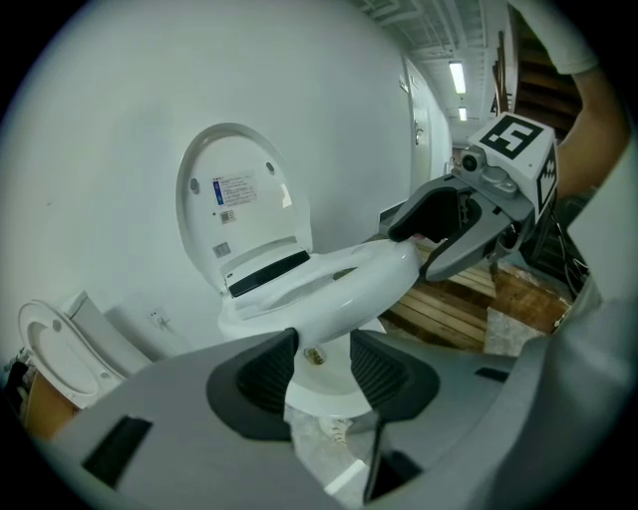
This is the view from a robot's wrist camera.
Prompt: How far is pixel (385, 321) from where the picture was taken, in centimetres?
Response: 78.5

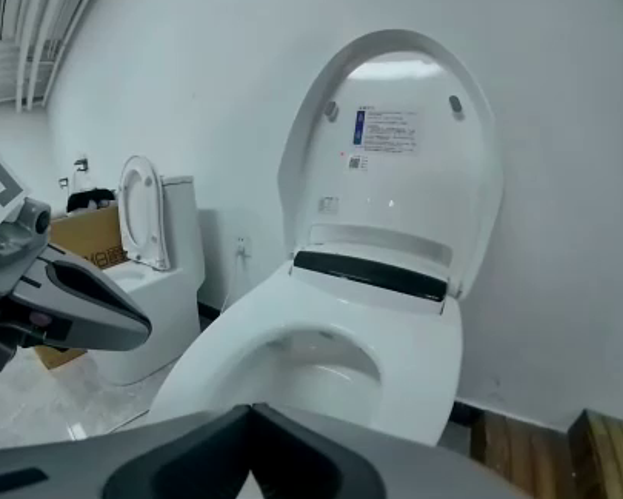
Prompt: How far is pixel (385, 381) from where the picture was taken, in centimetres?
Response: 28.1

